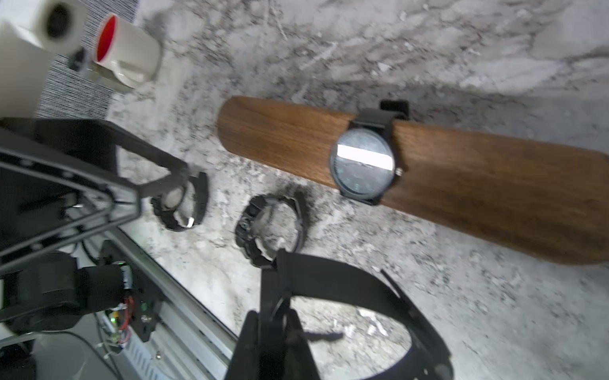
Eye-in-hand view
Would point (485, 36) be more than 600 millimeters from the camera in this shot? True or false?
Answer: false
How far away does point (267, 315) sit from the point where this was shot? (in mm)
Answer: 86 millimeters
How far away does point (50, 154) sit from the point where this was shot? (in mm)
Answer: 108 millimeters
how far is point (205, 126) from point (422, 348) in real life
(in mm)
Answer: 358 millimeters
distance camera point (422, 348)
(in mm)
Answer: 116 millimeters
Next, the distance between point (267, 315) and point (248, 166). (in mm)
Answer: 259 millimeters
Is point (205, 126) more distant from the camera than 500 millimeters? True or false?
Answer: false
Which is at a greater distance from the camera, point (248, 166) or point (373, 204)?
Answer: point (248, 166)
